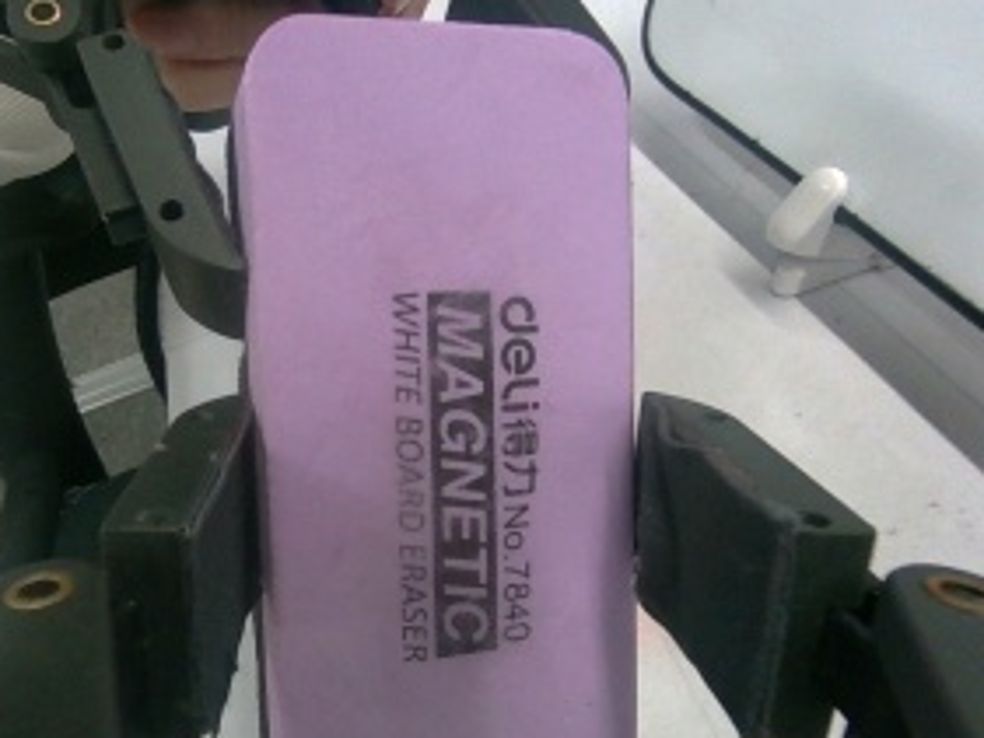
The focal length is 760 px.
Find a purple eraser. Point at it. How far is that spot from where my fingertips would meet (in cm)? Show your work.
Where the fingertips would meet: at (440, 452), depth ≈ 11.2 cm
Purple eraser: at (435, 134), depth ≈ 8.3 cm
Ahead = object depth - fingertip depth = 8.3 - 11.2 = -2.9 cm
Right of the fingertips ≈ -0.3 cm
Down from the fingertips ≈ -3.6 cm
Total distance = √(ahead² + right² + down²) = √((-2.9)² + (-0.3)² + (-3.6)²) = 4.6 cm
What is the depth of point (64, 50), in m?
0.099
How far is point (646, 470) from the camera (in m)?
0.091
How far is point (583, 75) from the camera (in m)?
0.088
